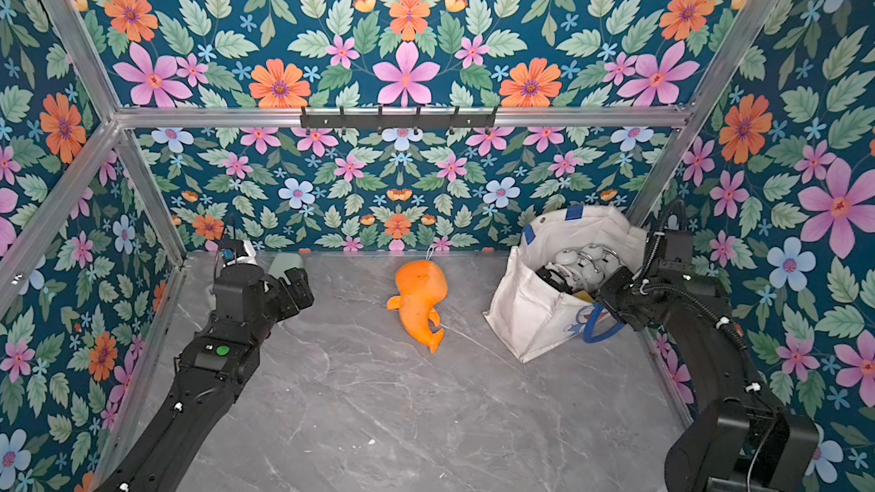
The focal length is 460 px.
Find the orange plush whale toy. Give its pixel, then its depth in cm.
(421, 285), 105.4 cm
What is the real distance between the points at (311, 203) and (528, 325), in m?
0.596
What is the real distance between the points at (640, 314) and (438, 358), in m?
0.425
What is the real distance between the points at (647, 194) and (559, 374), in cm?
48.5
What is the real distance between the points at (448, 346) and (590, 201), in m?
0.518
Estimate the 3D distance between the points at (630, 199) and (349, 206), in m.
0.698
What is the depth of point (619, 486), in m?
0.856
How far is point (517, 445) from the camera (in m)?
0.905
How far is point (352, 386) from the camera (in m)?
0.990
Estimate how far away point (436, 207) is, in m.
1.158
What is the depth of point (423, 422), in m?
0.940
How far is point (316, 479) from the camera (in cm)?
87.0
